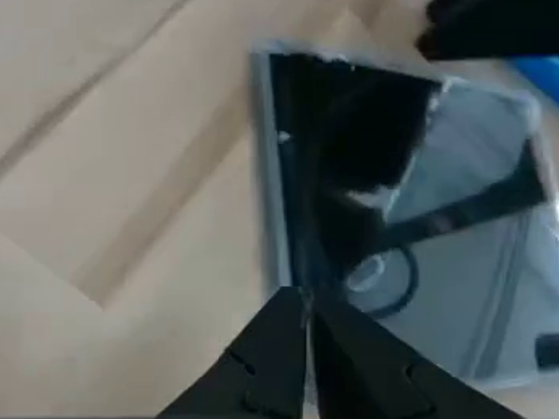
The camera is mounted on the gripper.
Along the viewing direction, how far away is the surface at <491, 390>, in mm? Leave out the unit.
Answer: 199
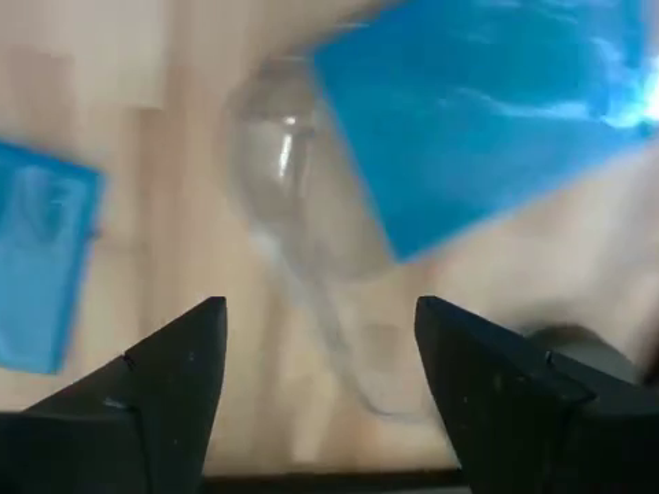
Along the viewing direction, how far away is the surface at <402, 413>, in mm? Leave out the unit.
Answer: 357
